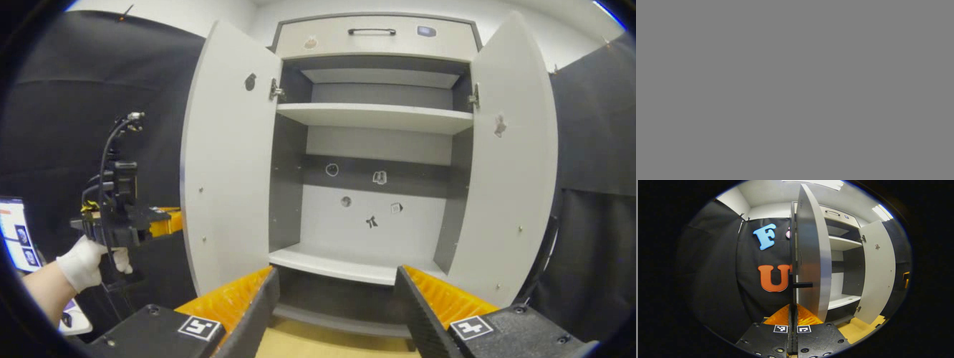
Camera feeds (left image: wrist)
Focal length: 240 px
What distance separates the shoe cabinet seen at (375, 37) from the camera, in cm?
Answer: 44.8
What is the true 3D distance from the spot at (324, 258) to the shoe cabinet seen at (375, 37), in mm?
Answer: 725
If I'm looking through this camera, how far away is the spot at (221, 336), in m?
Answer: 0.064
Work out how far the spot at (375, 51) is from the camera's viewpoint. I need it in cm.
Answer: 45.1
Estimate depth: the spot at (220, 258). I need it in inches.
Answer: 15.4
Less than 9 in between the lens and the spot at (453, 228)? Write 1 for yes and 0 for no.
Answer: 0
